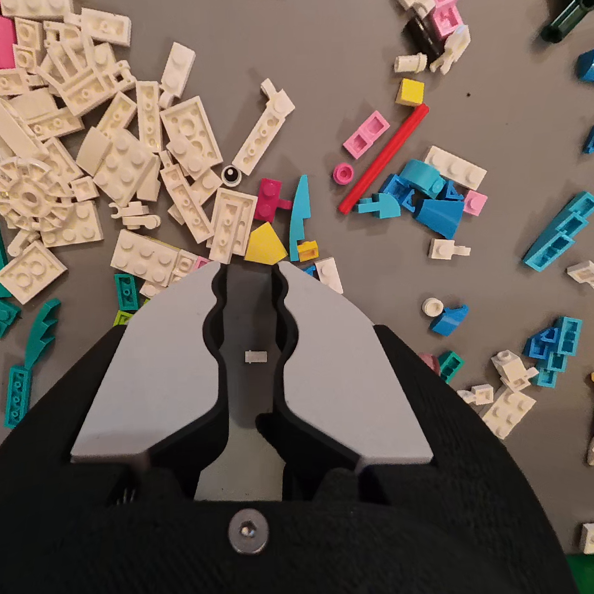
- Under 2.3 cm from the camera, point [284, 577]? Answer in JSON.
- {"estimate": false}
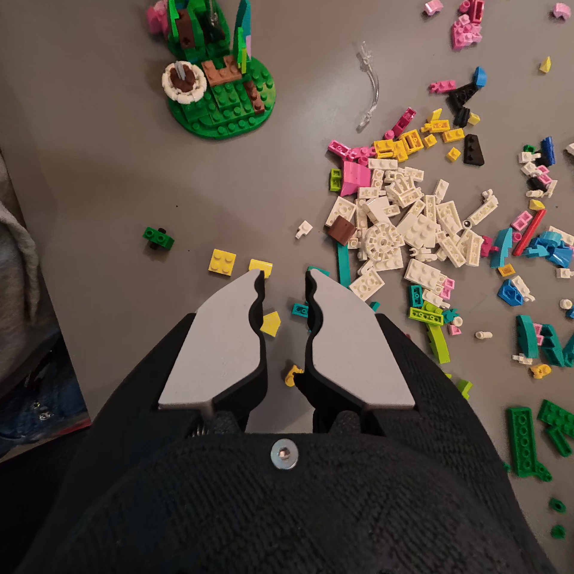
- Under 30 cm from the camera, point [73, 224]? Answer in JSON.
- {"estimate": true}
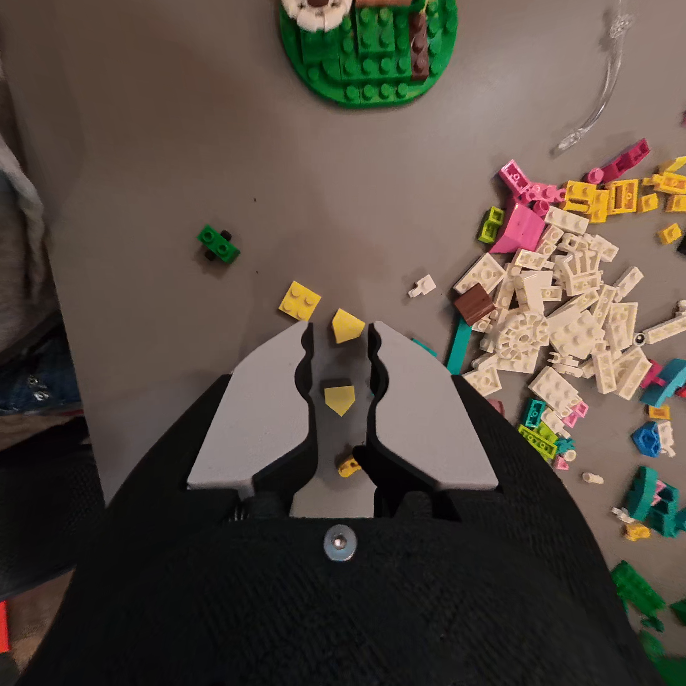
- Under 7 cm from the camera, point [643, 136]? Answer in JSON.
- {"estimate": false}
